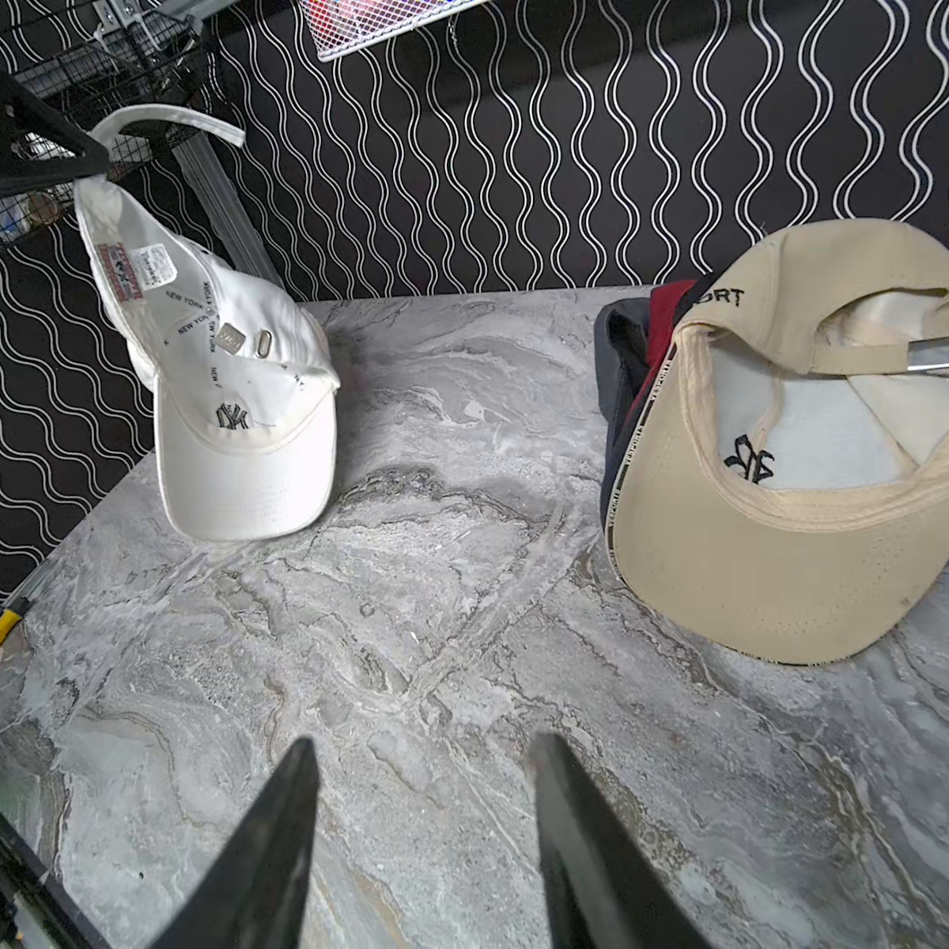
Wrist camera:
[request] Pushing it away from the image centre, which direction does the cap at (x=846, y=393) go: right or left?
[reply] right
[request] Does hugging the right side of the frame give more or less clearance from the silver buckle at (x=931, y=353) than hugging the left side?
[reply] less
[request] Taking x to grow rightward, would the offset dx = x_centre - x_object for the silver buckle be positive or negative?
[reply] negative
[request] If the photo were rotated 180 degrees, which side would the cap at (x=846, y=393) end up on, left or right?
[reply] left
